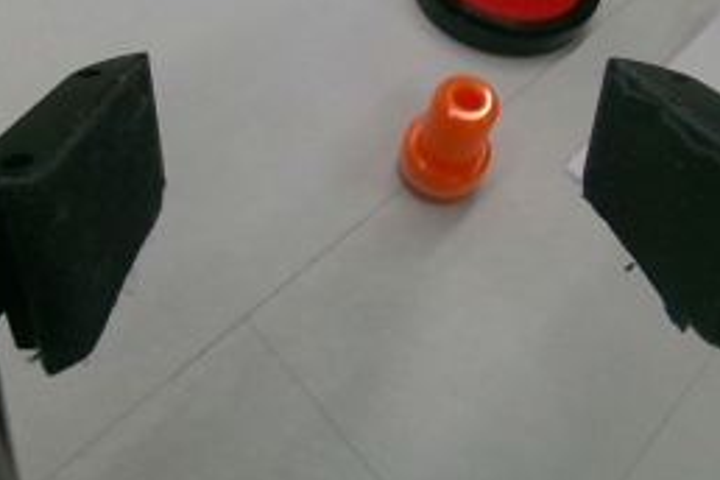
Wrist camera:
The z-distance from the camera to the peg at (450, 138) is 16 centimeters.
